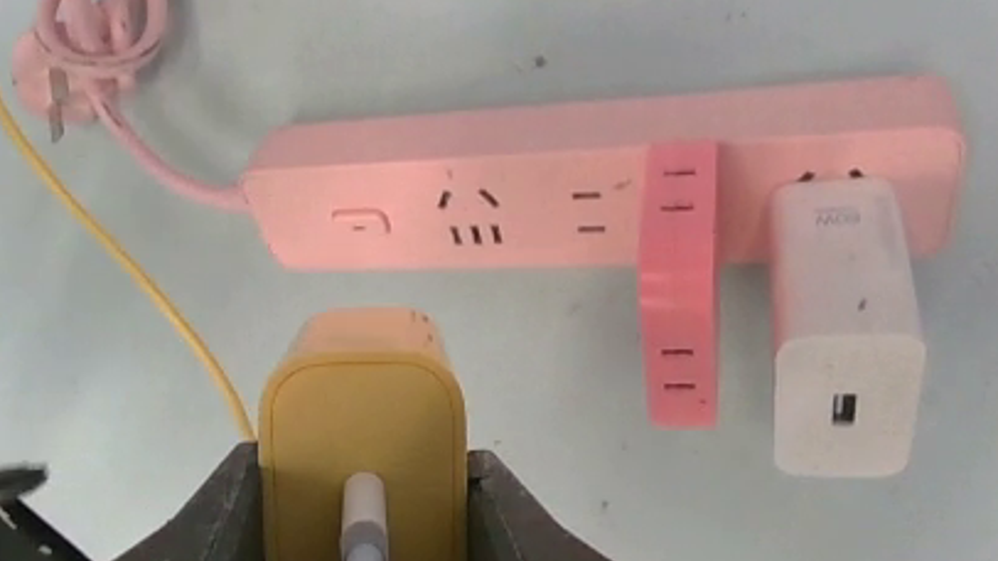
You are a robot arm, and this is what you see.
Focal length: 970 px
[request] To slide the pink adapter at (657, 185) until it touches the white adapter at (844, 301), which way, right or left, must the pink adapter at (657, 185) be pushed as seen in the image?
[reply] Right
[request] If this shot were printed on clear film and looked at from the back, would the pink adapter at (657, 185) appear on the right or left of the white adapter at (844, 301)?
[reply] Right
